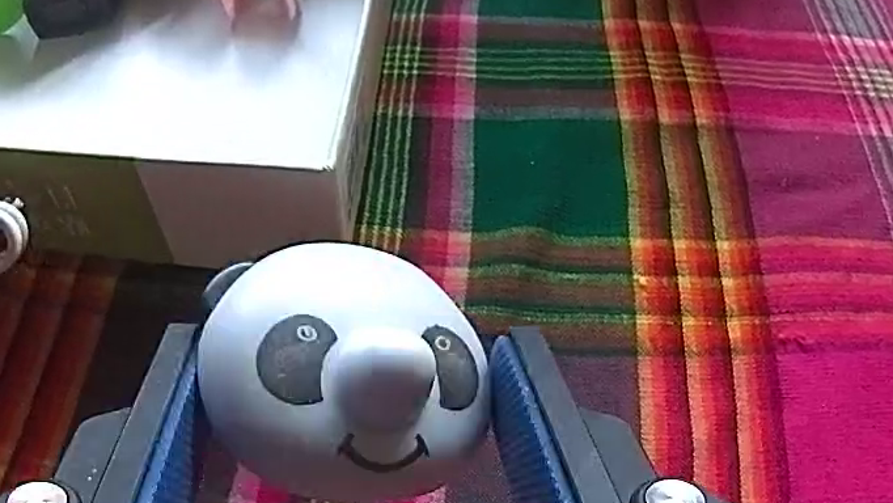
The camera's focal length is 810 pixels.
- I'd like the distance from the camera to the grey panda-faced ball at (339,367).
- 10.3 centimetres.
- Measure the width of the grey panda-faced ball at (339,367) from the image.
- 4.1 centimetres.
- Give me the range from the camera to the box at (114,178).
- 15.2 centimetres.
